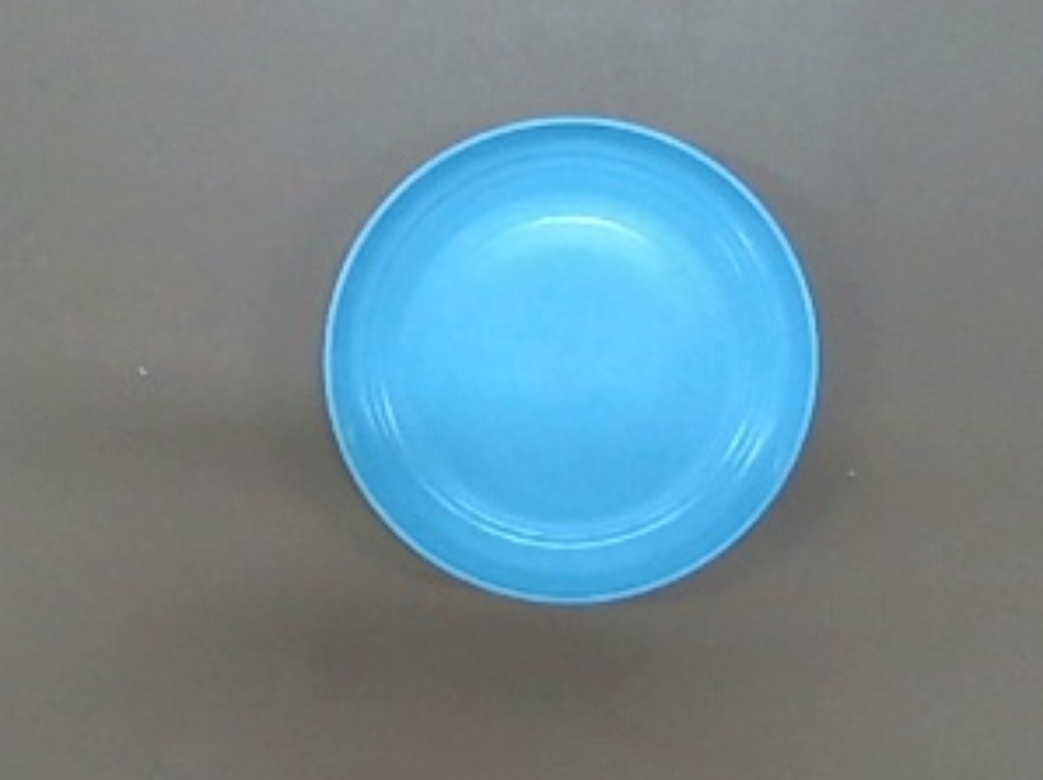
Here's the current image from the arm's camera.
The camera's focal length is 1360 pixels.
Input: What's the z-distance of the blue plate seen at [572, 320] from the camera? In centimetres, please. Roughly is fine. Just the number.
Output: 56
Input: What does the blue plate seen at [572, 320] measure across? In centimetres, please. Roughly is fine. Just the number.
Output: 20
